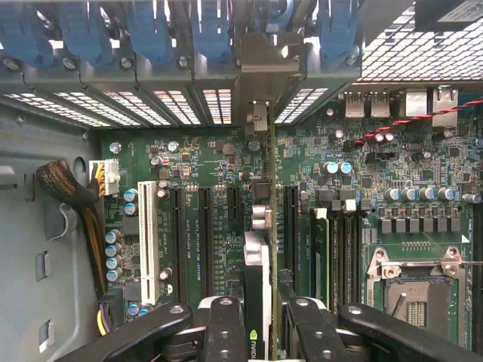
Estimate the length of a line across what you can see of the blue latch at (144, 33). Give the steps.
Real size ≈ 1.1 cm
Edges: (131, 37), (166, 29)
Apparent size = √((166 - 131)² + (37 - 29)²) = 36 px
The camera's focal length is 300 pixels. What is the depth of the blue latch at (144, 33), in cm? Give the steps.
Distance = focal length · real size / apparent size = 300 · 1.1 / 36 = 9.2 cm
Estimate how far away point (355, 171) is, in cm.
21.9
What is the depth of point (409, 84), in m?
0.183
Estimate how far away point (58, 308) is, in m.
0.172
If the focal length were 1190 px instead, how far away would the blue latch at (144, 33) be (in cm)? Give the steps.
Distance = focal length · real size / apparent size = 1190 · 1.1 / 36 = 36.4 cm
